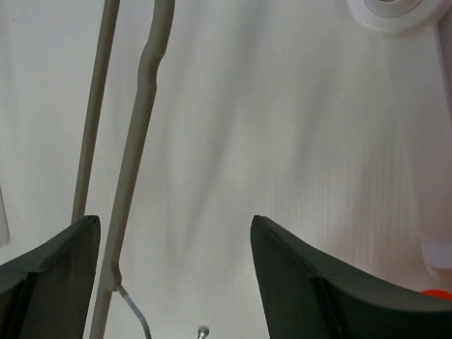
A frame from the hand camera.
Lining my fingers up with the hook at [203, 330] takes a sideways move of 0.03 metres to the right.
Along the tool axis, the hook at [203, 330] sits beyond the tool tip by 0.05 metres.
